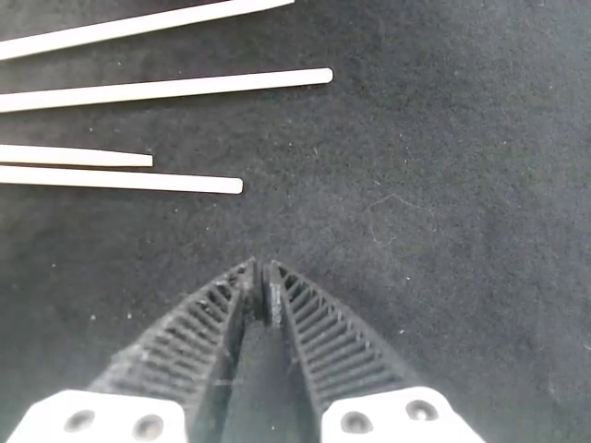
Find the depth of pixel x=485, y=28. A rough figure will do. 0.20 metres
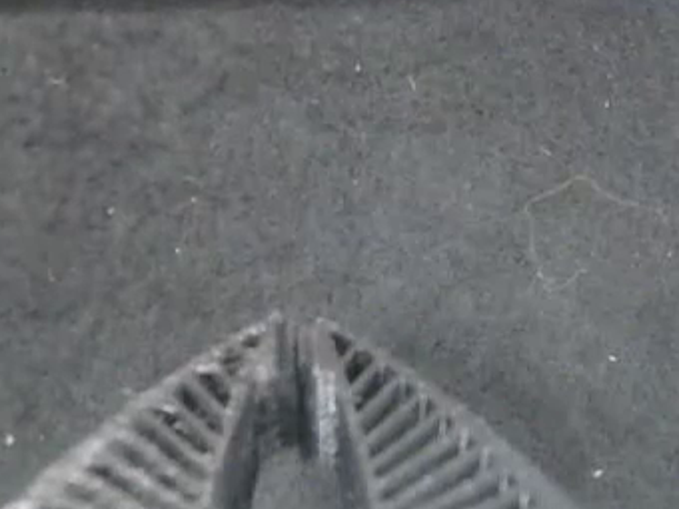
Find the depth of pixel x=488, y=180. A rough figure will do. 0.17 metres
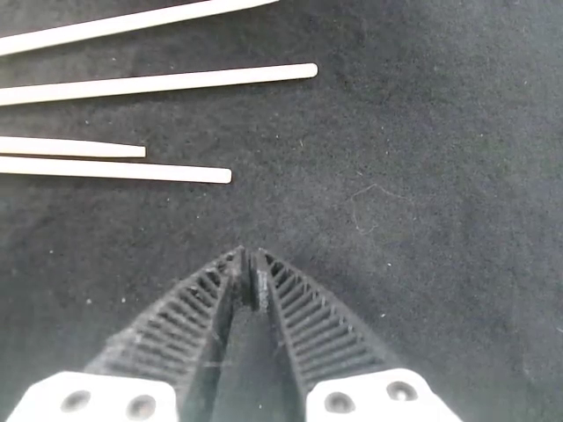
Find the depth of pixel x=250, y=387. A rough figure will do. 0.14 metres
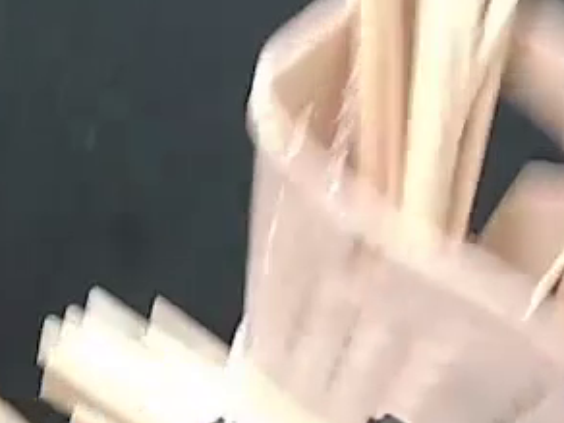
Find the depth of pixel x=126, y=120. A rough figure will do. 0.34 metres
